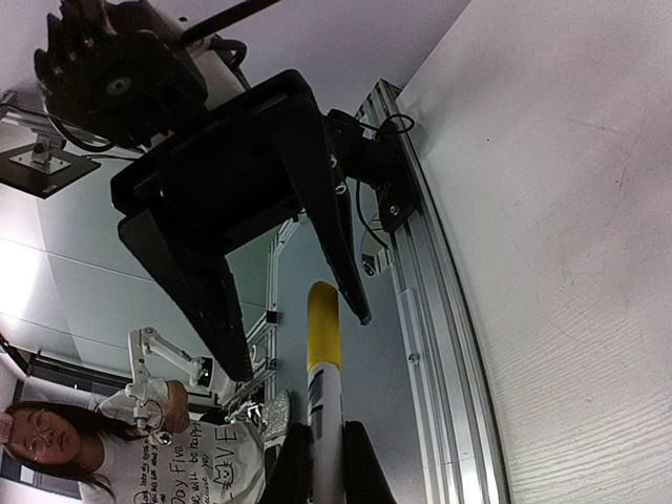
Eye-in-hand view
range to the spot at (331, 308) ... 13.0 centimetres.
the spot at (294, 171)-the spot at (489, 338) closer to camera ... The spot at (294, 171).
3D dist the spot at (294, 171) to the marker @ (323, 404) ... 8.3 centimetres.
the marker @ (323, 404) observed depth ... 9.3 centimetres.
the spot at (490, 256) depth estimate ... 33.9 centimetres.
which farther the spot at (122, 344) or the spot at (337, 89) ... The spot at (122, 344).
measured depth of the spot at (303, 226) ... 81.8 centimetres.
